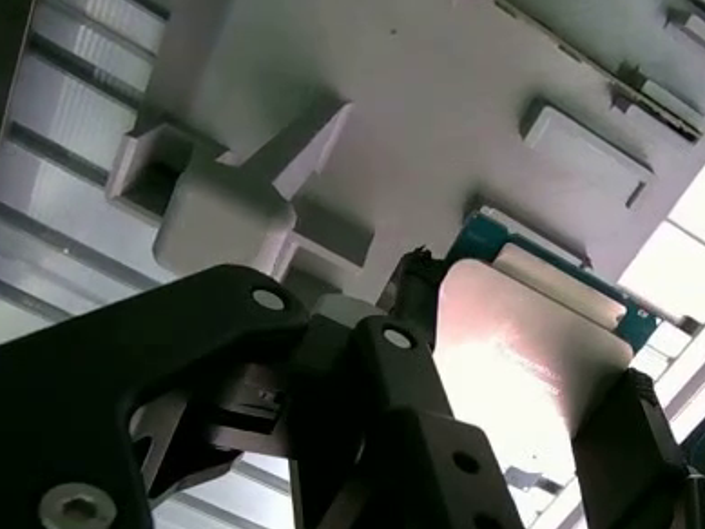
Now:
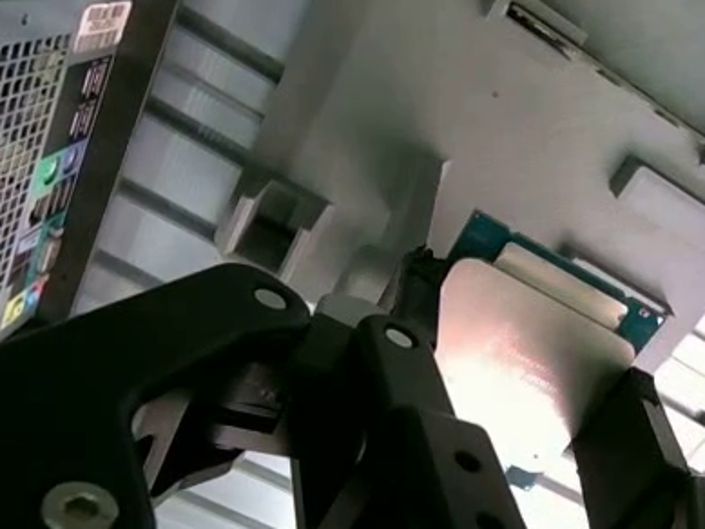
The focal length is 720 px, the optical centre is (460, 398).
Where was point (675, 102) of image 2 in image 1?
[581, 38]
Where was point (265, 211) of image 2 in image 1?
[158, 155]
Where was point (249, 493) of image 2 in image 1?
hidden
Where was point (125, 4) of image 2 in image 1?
out of view
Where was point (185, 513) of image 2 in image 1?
hidden
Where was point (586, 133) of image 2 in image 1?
[491, 73]
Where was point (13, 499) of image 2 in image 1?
on the gripper
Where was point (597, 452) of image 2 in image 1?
on the gripper
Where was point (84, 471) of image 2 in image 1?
on the gripper
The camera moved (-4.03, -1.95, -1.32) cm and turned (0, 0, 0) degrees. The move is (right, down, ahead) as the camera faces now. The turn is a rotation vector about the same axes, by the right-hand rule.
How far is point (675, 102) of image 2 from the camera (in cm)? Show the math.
Match in image 1: (581, 38)
Lens distortion: small
Without the rotation = (581, 38) rotated by (0, 0, 0) degrees = (581, 38)
Disparity in x = 581 - 675 = -94 px
Pixels from centre = 581 - 460 = 121 px
Depth = (focal length · move right - pixels from centre · move ahead) / disparity = (720 · (-4.03) - 121 · (-1.32)) / (-94) = (-2901.6 - (-159.72)) / (-94) = -2741.88 / (-94) = 29.2 cm
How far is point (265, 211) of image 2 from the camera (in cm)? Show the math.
Match in image 1: (158, 155)
Lens distortion: small
Without the rotation = (158, 155) rotated by (0, 0, 0) degrees = (158, 155)
Disparity in x = 158 - 265 = -107 px
Pixels from centre = 158 - 460 = -302 px
Depth = (focal length · move right - pixels from centre · move ahead) / disparity = (720 · (-4.03) - (-302) · (-1.32)) / (-107) = (-2901.6 - 398.64) / (-107) = -3300.24 / (-107) = 30.8 cm
